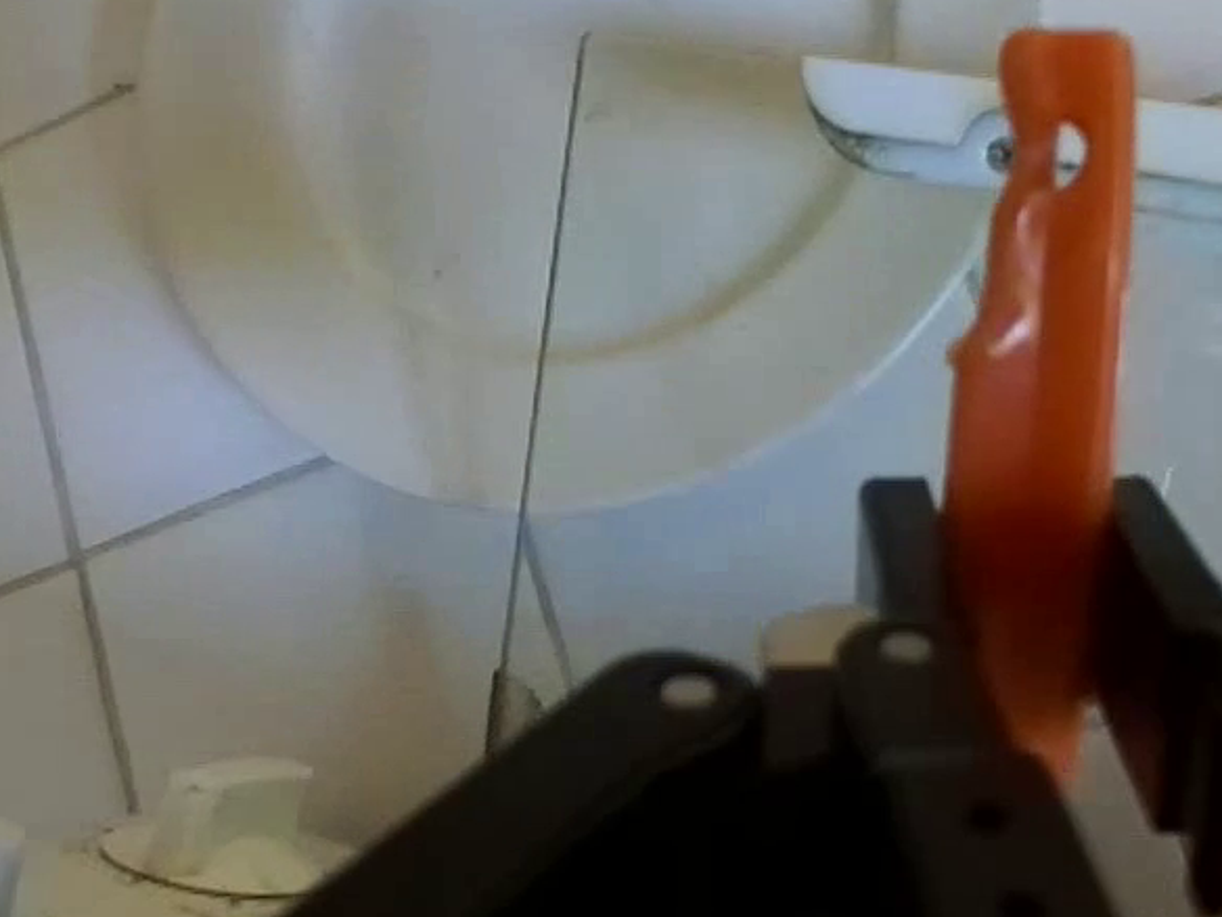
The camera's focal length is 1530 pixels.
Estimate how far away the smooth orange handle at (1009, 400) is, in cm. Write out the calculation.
Physical span ≈ 1.7 cm
Opposite edges: (952, 396), (1113, 409)
Span in the image = √((1113 - 952)² + (409 - 396)²) = 162 px
Depth = focal length · physical span / span in the image = 1530 · 1.7 / 162 = 16.1 cm
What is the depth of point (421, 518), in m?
0.352
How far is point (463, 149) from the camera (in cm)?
35.5
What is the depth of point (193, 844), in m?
0.268
